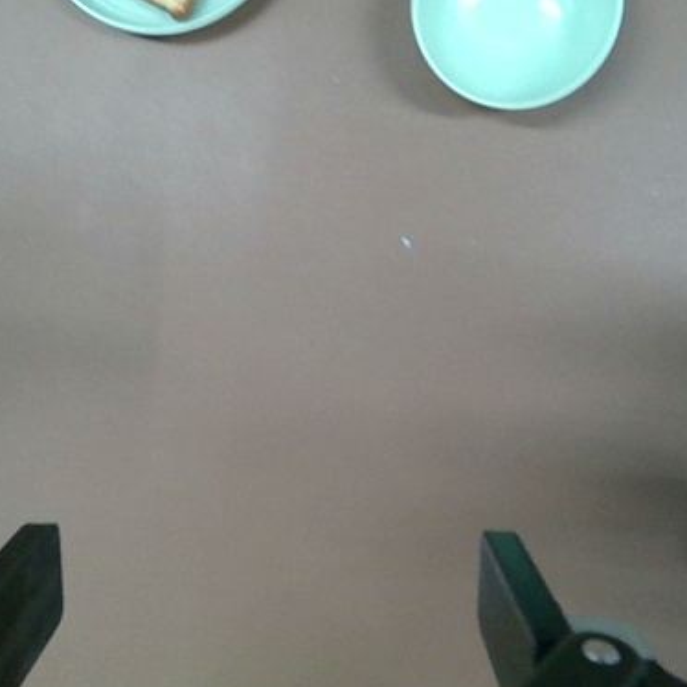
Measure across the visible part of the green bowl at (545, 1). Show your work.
Real span ≈ 13.5 cm
Opposite edges: (412, 1), (623, 1)
Span in pixels = 623 − 412 = 211 px
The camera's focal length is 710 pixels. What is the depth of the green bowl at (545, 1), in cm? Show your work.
Distance = focal length × real span ÷ span in pixels = 710 × 13.5 ÷ 211 = 45.4 cm
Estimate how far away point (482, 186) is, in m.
0.530
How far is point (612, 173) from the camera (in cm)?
51.8
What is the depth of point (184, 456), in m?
0.582
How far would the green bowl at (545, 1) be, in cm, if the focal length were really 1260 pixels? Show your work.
Distance = focal length × real span ÷ span in pixels = 1260 × 13.5 ÷ 211 = 80.6 cm
